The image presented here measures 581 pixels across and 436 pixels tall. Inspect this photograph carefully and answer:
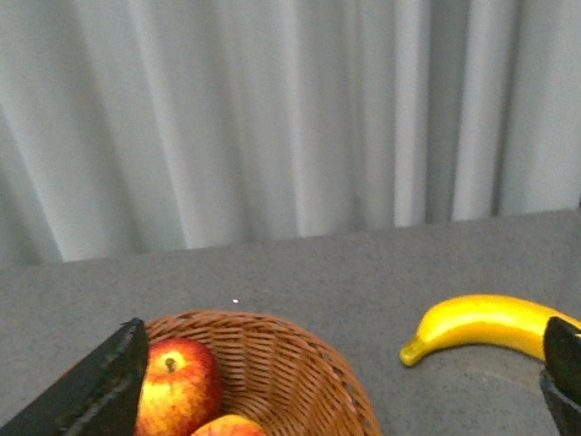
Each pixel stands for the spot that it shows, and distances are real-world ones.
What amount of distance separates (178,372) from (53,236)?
38.0 centimetres

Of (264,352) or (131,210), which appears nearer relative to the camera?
(264,352)

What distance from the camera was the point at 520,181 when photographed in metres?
0.619

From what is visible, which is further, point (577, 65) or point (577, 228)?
point (577, 228)

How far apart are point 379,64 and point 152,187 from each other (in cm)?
30.7

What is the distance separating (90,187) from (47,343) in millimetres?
192

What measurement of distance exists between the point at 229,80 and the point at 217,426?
1.244ft

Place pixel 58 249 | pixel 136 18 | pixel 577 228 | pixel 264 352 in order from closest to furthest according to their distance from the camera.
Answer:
pixel 264 352, pixel 136 18, pixel 577 228, pixel 58 249

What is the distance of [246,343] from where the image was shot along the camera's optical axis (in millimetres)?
389

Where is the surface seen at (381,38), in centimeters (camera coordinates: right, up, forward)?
(9.8, 19.3, 52.8)

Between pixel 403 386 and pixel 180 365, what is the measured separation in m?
0.185

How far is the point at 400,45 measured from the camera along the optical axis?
1.717 feet

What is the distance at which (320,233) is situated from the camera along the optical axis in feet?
2.057

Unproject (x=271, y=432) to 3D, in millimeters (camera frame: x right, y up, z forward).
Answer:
(-14, -159, 358)

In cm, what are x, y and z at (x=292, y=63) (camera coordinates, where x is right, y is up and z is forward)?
(0.2, 16.3, 51.5)

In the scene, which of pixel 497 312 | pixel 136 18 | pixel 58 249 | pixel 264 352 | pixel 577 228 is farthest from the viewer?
pixel 58 249

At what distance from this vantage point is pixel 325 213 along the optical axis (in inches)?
24.22

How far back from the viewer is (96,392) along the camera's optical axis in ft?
0.252

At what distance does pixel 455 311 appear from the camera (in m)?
0.426

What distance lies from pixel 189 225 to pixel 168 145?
10.9 centimetres

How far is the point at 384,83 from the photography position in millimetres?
553

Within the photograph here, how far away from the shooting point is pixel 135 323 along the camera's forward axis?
96 mm

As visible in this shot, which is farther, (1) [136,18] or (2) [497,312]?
(1) [136,18]
